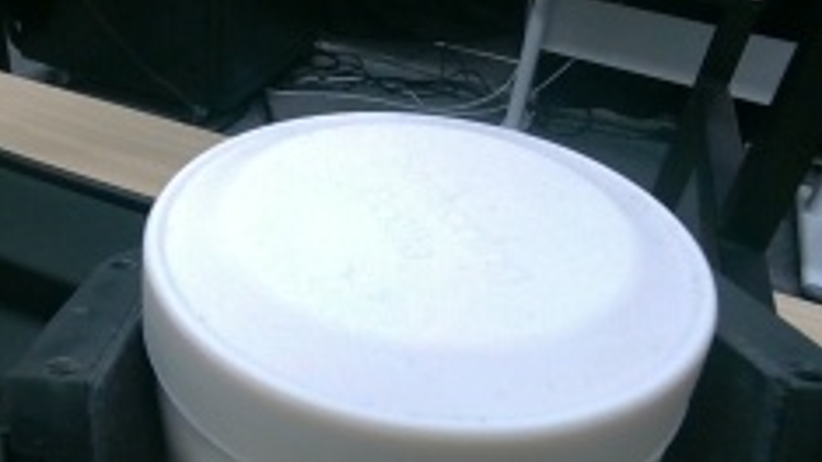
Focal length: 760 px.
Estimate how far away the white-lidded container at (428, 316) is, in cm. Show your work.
True span ≈ 4.8 cm
Opposite edges: (163, 391), (691, 385)
Span in pixels = √((691 − 163)² + (391 − 385)²) = 528 px
Distance from the camera = focal length × true span / span in pixels = 760 × 4.8 / 528 = 6.9 cm
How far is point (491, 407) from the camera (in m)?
0.060
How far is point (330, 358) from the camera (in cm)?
6.3
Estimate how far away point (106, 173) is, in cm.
49.6
